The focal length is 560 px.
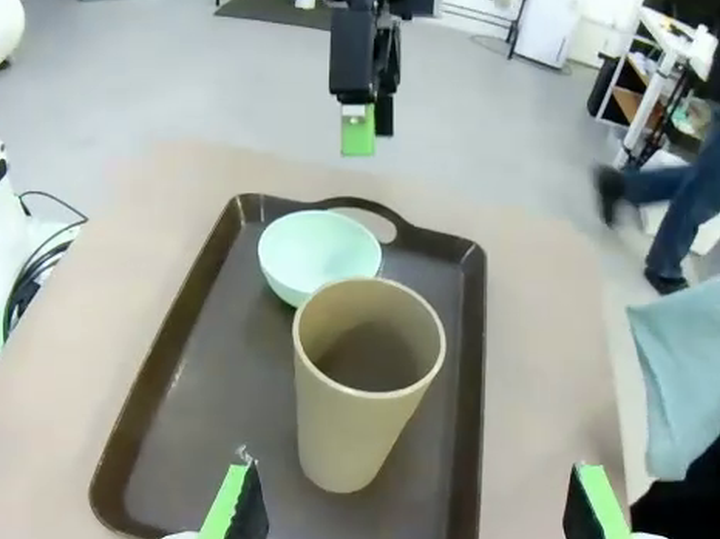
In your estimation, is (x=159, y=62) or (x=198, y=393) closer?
(x=198, y=393)

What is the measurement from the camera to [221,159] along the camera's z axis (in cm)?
70.5

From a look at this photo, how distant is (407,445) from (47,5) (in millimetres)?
4406

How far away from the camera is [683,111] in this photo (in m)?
2.308

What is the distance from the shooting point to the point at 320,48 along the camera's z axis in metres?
3.129

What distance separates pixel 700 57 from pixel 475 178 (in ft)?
4.063

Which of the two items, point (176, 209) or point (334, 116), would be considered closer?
point (176, 209)

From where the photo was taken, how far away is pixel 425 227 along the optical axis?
2.153ft

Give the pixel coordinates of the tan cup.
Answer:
[363,383]

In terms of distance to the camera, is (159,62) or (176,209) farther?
(159,62)

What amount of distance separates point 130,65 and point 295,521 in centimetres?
294.4

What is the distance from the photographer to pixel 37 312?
493 mm

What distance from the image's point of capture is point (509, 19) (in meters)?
3.550

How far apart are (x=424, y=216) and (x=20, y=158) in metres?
2.118

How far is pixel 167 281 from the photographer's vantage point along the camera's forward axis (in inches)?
21.38

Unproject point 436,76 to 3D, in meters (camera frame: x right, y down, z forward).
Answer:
(0.416, -1.102, 3.041)

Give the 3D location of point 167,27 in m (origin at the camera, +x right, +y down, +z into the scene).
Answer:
(-1.224, -1.533, 3.174)

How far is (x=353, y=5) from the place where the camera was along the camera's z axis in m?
0.364
